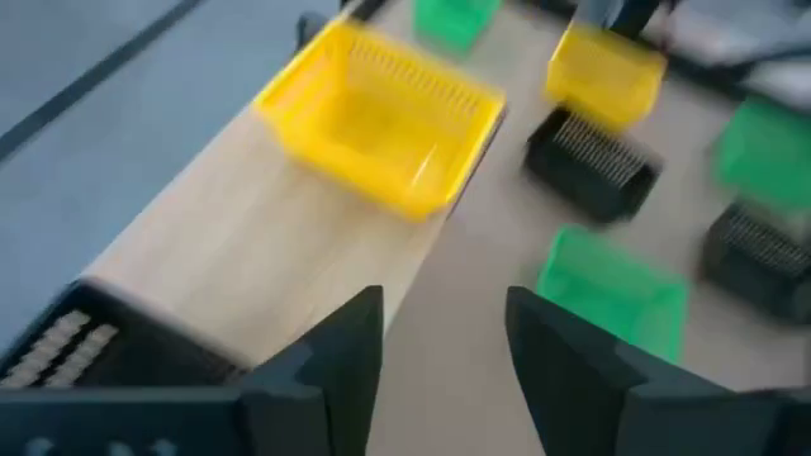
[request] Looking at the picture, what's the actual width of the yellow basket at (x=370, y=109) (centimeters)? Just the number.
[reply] 16.1
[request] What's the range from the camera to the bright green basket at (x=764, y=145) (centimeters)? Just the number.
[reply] 62.8
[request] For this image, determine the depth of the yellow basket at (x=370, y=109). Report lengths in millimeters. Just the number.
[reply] 372
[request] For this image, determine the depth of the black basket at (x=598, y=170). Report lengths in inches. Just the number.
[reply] 22.5
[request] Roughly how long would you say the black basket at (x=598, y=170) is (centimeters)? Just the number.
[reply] 16.1
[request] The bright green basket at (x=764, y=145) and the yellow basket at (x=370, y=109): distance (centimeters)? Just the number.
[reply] 64.0
